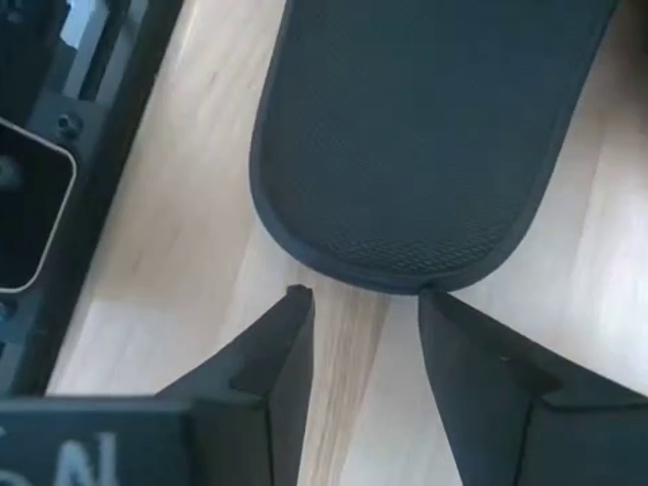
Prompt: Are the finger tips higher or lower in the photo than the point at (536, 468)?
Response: Higher

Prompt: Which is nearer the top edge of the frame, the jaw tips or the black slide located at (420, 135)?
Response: The black slide located at (420, 135)

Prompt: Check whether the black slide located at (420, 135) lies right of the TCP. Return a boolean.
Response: True

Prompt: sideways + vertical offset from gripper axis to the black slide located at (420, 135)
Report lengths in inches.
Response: right 0.5; up 1.7

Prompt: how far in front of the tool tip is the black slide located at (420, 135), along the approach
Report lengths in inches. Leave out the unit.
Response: 0.7

